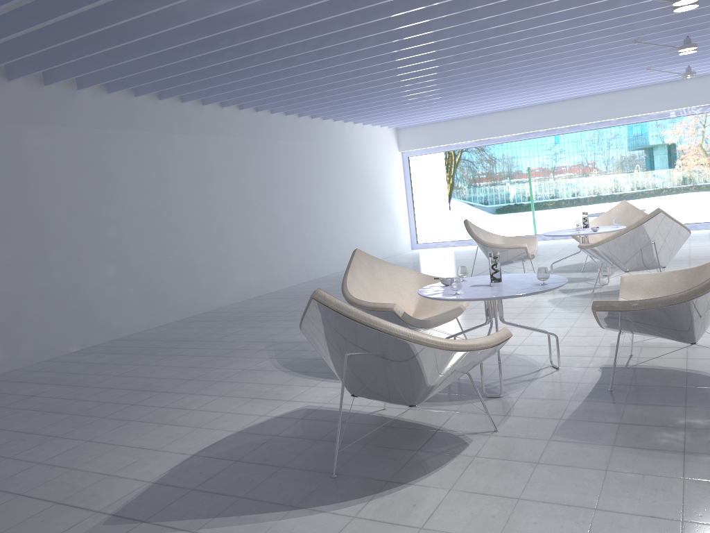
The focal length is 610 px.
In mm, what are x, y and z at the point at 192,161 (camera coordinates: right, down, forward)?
(-1917, -1239, 7251)

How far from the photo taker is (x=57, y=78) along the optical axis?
553 centimetres

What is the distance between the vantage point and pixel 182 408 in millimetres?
3603

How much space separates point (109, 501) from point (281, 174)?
22.1ft

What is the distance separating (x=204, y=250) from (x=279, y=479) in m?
5.18

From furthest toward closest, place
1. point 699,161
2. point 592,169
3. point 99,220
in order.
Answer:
point 592,169
point 699,161
point 99,220

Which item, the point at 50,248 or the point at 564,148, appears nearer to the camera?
the point at 50,248

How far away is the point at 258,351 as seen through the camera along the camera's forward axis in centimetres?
487

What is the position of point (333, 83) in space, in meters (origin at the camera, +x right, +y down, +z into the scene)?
(-0.26, -2.18, 7.35)

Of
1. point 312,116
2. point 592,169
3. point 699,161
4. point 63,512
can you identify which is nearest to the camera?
point 63,512

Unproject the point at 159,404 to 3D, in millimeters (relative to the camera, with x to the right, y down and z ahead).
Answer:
(-1191, 837, 3739)

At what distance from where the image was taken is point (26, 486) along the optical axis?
107 inches

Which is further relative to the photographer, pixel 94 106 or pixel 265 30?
pixel 94 106

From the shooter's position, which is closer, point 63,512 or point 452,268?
point 63,512

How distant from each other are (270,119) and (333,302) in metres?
6.73

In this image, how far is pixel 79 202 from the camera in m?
5.89

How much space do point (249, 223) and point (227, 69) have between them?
2590 mm

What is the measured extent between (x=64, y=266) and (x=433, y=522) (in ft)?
15.7

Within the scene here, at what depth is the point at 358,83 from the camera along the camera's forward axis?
7.19 metres

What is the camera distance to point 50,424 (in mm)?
3585

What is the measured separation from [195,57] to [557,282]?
13.1 ft

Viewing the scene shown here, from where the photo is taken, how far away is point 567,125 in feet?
35.4

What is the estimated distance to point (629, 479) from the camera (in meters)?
2.17
